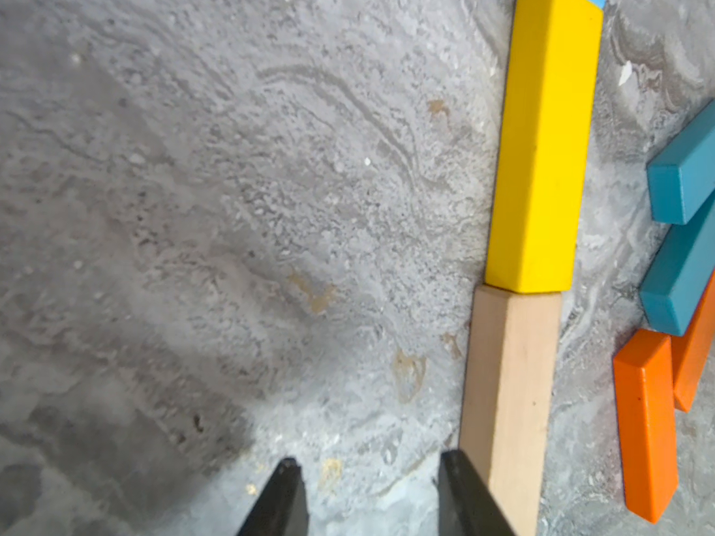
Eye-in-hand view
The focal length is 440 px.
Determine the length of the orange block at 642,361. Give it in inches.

~3.5 in

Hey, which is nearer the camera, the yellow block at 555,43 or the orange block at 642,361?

the yellow block

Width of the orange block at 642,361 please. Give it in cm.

~2.8 cm

